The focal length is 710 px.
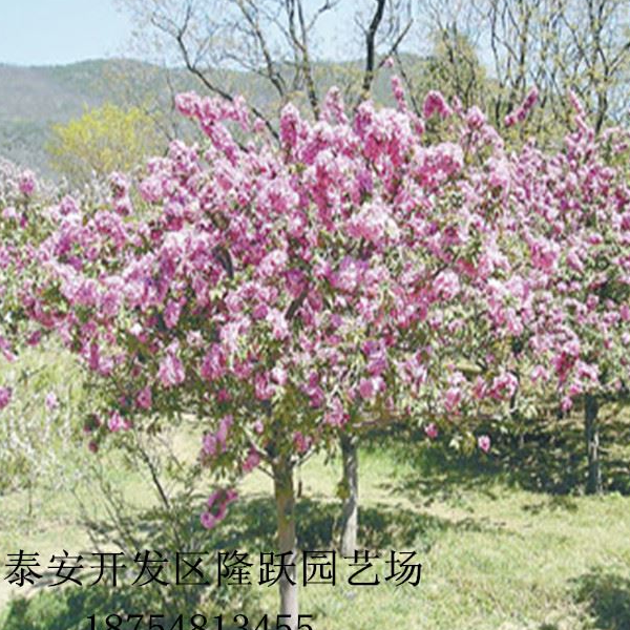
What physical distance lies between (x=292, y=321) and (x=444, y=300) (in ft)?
3.77

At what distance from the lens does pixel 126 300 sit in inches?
168

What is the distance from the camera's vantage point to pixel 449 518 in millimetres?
10916

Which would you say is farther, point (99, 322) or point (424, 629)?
point (424, 629)

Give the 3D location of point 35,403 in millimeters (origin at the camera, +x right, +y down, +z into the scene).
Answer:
(-4580, 1452, 11486)

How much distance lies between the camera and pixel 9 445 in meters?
10.6

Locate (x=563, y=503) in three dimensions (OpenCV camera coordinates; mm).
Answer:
(4020, 3052, 11481)

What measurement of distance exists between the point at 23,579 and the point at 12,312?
4045 mm

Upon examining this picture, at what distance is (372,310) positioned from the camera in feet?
14.4

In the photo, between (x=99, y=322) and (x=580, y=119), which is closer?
(x=99, y=322)

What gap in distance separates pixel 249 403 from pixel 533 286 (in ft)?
10.1

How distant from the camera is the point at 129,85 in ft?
84.6

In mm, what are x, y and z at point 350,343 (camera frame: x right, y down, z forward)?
(218, 179, 4381)

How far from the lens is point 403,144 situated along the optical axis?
4.32 metres

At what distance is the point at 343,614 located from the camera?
737cm

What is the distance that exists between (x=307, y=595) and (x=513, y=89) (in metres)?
16.2

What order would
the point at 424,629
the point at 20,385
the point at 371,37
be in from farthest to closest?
the point at 371,37, the point at 20,385, the point at 424,629

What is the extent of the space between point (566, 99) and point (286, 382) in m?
19.4

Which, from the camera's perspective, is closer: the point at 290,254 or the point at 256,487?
the point at 290,254

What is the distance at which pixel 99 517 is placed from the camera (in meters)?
10.6

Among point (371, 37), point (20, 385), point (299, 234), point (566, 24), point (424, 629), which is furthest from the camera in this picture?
point (566, 24)

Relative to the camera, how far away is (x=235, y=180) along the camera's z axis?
14.6ft

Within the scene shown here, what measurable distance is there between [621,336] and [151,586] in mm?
7096
